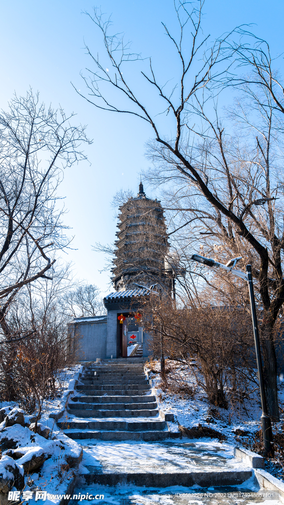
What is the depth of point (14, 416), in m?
4.324
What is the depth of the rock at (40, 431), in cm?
439.1
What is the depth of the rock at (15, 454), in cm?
367.0
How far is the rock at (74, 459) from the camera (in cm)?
406.2
